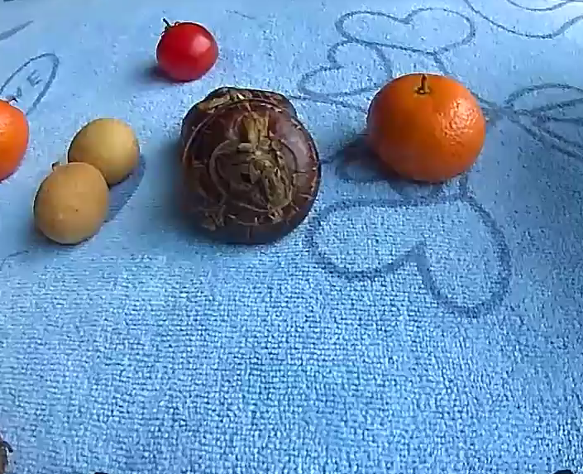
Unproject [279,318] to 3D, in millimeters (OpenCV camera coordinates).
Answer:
(-3, 21, 133)

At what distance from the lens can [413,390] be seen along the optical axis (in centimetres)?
11.5

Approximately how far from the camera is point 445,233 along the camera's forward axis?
0.15m

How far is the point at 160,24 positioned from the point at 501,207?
227 millimetres

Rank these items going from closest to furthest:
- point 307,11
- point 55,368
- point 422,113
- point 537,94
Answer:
point 55,368, point 422,113, point 537,94, point 307,11

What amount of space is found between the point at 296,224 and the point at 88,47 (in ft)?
0.68

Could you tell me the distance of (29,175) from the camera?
0.19m

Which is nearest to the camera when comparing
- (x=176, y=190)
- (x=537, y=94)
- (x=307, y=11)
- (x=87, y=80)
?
(x=176, y=190)

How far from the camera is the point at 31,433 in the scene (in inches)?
4.49

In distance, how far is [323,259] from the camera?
14.6cm

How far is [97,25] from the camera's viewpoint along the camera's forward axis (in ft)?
0.98

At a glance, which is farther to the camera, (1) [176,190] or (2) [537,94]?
(2) [537,94]

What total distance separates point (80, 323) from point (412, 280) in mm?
96

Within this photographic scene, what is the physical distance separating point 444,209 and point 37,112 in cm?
19.8

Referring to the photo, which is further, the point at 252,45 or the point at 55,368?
the point at 252,45

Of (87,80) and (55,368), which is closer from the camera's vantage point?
(55,368)

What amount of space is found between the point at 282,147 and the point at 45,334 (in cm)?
8.7

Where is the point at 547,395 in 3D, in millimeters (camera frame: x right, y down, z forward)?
(64, 37, 110)

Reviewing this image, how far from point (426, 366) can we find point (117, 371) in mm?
80

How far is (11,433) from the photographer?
114 millimetres

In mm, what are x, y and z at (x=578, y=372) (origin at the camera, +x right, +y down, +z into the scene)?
(75, 33, 114)

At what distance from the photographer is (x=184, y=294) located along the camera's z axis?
0.464ft

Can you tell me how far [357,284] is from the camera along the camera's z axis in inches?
5.48
